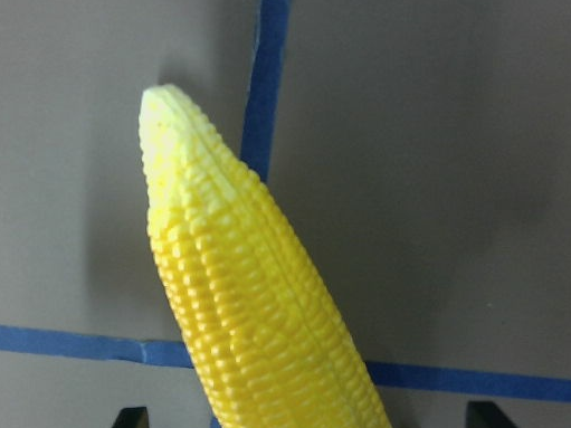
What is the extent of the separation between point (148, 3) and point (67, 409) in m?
0.15

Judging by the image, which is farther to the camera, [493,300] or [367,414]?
[493,300]

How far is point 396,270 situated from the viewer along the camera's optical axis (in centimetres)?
19.0

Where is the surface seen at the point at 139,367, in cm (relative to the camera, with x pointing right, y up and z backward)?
(-5.5, -5.8, -19.2)

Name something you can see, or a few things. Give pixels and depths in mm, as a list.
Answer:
- corn (262, 316): 146 mm

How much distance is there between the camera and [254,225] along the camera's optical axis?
0.478 ft

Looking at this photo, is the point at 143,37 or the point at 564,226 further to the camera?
the point at 564,226

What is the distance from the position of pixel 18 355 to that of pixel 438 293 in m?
0.16

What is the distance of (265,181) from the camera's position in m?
0.18

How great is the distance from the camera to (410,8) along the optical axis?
0.562ft

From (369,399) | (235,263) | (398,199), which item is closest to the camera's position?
(235,263)

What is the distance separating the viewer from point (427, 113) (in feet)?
0.59

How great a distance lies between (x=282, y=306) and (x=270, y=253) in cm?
1.6

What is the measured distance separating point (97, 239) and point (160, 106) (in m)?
0.06

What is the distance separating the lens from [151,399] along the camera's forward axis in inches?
7.69

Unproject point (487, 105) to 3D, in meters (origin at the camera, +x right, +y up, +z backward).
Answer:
(0.068, 0.036, -0.179)

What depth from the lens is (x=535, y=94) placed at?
179 mm

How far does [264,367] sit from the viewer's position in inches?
5.85
